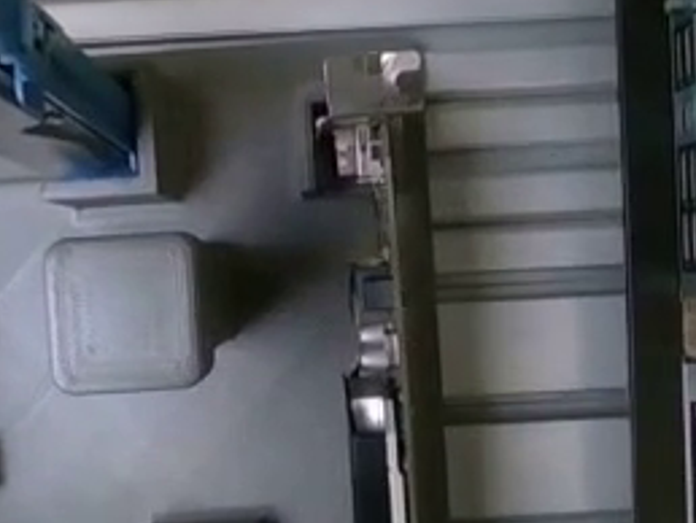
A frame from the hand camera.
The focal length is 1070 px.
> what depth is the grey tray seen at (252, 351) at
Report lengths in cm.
~33.0 cm.
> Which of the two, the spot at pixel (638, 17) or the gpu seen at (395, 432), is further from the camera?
The spot at pixel (638, 17).
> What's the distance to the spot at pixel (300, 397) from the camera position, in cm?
~33.0 cm.
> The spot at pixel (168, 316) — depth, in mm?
~194 mm.
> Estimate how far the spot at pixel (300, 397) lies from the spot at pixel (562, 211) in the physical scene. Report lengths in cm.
~10.1 cm.
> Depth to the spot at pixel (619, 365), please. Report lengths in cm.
~33.7 cm.
